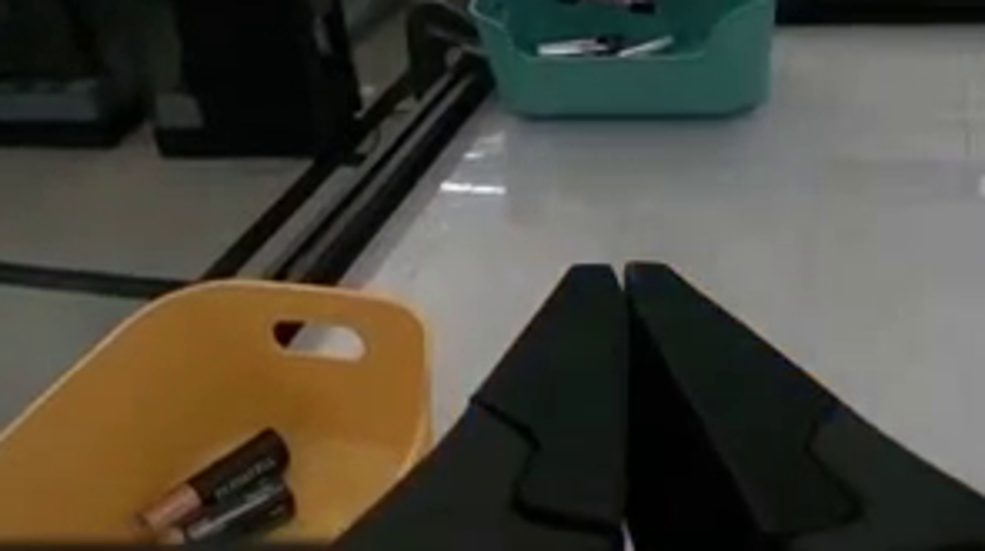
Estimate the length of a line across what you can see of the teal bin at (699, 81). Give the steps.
Real size ≈ 14.5 cm
Opposite edges: (482, 31), (772, 31)
Size in pixels = 772 - 482 = 290 px
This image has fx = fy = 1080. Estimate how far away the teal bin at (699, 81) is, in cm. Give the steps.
Distance = focal length × real size / size in pixels = 1080 × 14.5 / 290 = 54.0 cm
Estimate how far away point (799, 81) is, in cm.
56.0
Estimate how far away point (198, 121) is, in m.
2.621
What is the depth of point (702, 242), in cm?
44.0
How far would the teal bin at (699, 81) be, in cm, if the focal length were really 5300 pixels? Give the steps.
Distance = focal length × real size / size in pixels = 5300 × 14.5 / 290 = 265.0 cm
